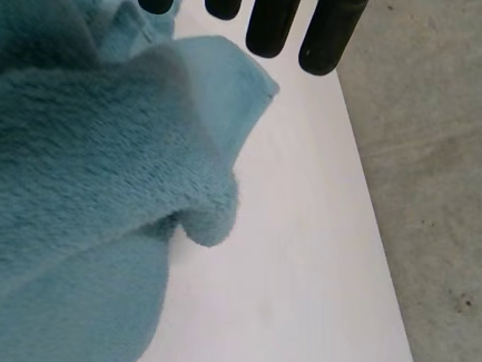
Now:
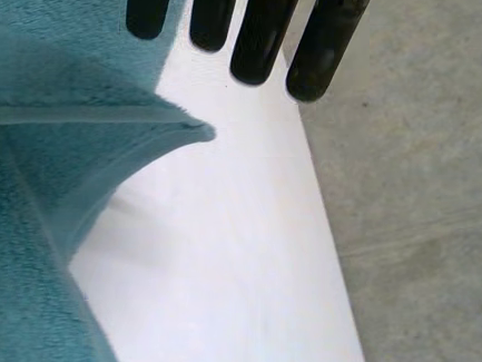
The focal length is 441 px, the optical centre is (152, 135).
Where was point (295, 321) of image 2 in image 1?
[323, 217]
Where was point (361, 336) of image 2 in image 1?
[380, 227]
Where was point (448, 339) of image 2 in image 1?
[461, 225]
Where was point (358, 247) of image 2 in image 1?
[380, 148]
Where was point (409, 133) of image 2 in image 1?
[434, 34]
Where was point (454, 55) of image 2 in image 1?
out of view
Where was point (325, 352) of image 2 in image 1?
[349, 242]
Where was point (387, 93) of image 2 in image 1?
out of view
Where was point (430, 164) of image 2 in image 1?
[454, 64]
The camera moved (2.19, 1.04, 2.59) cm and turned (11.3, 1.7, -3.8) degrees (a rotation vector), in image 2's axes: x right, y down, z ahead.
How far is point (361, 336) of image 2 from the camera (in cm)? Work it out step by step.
Same point in image 1: (380, 227)
Lens distortion: small
Without the rotation = (380, 227) rotated by (-11.3, -1.7, 3.8) degrees = (368, 336)
Shift in x = 368 - 361 = 7 px, too small to triangulate
Depth ≈ 55.2 cm
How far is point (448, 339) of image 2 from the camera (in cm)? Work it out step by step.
Same point in image 1: (461, 225)
Lens distortion: small
Without the rotation = (461, 225) rotated by (-11.3, -1.7, 3.8) degrees = (452, 339)
Shift in x = 452 - 448 = 4 px, too small to triangulate
Depth ≈ 49.5 cm
